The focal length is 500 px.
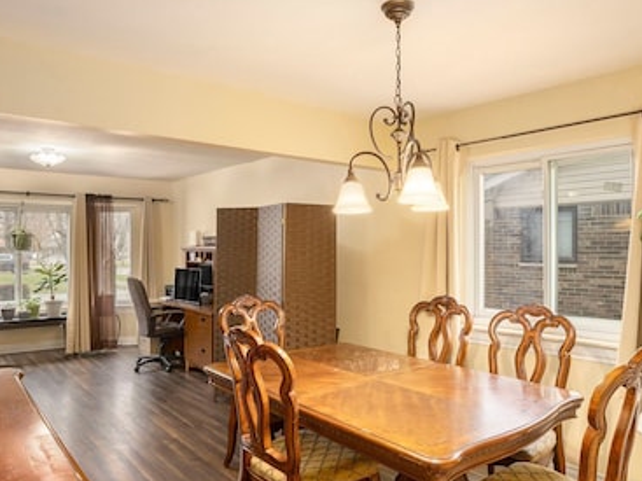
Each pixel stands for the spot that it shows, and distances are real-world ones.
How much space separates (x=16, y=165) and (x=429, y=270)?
519cm

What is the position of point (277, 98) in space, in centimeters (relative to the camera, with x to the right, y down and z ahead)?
(-30, -98, 349)

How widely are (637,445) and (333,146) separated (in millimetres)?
2698

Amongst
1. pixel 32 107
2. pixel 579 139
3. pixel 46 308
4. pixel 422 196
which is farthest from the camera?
pixel 46 308

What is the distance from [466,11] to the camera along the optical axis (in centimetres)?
220

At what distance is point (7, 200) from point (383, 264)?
5083 mm

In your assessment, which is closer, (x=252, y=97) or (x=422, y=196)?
(x=422, y=196)

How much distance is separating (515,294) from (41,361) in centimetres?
559

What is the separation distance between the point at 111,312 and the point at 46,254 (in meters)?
1.22

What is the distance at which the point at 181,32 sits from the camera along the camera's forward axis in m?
2.42

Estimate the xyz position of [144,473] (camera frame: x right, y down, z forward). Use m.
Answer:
(-1.10, 1.45, 3.14)

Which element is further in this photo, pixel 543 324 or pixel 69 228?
pixel 69 228

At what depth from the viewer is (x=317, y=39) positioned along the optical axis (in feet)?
8.19

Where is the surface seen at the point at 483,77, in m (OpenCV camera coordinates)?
(0.99, -0.99, 3.08)

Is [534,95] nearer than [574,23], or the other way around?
[574,23]

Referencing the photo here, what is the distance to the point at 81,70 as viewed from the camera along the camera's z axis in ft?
8.92

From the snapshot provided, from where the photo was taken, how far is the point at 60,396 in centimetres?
476

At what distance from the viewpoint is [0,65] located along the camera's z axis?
2.48 meters

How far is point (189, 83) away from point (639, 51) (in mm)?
2514

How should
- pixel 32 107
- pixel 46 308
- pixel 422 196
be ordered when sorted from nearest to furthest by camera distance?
pixel 422 196, pixel 32 107, pixel 46 308

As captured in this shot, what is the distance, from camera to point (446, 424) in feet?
6.19

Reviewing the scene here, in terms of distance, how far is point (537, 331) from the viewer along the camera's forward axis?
2763mm

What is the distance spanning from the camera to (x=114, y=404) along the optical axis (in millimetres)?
4498
